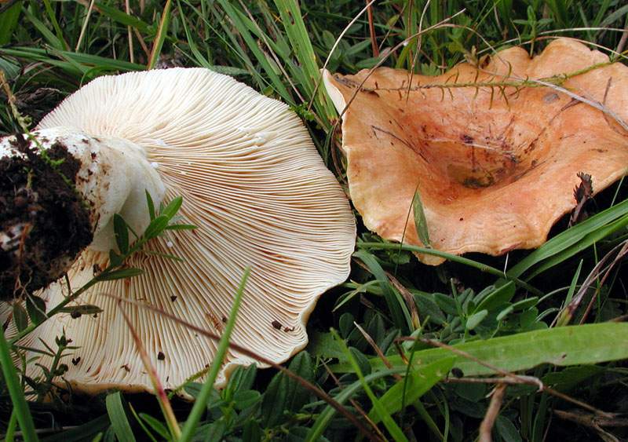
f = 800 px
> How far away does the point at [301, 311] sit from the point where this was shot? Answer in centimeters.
Estimated at 26.3 cm.
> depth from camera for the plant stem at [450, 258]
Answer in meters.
It's about 0.258 m away.
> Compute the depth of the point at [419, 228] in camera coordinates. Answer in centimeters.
26.2 cm, roughly.
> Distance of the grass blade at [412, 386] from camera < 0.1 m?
nope
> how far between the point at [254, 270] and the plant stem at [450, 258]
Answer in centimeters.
6.5 cm or so.
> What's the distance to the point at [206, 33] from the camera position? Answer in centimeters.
Estimated at 35.1 cm.
